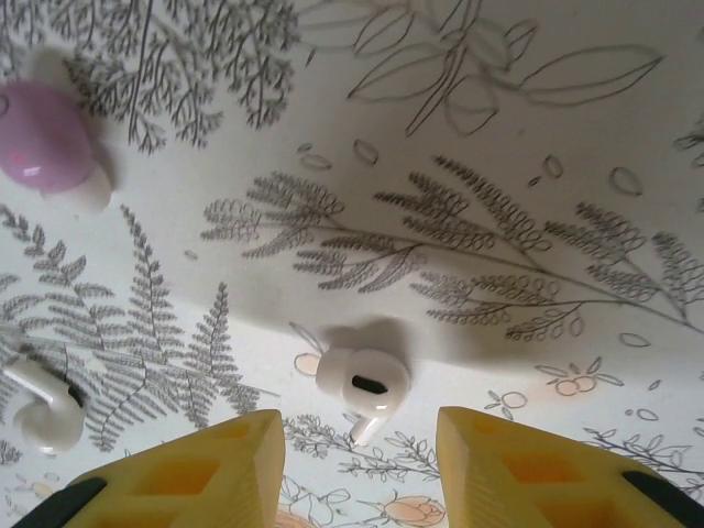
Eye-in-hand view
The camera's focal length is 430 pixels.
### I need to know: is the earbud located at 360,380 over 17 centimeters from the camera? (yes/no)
no

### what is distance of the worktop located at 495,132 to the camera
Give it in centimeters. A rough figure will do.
8 centimeters

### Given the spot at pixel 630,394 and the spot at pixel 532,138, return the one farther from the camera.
the spot at pixel 630,394

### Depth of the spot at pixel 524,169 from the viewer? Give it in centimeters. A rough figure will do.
8 centimeters

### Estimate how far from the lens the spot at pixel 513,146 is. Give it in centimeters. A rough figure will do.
8 centimeters

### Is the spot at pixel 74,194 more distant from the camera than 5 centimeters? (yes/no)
yes

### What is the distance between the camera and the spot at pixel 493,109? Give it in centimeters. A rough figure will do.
8 centimeters

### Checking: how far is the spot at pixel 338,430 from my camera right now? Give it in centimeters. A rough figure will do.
12 centimeters

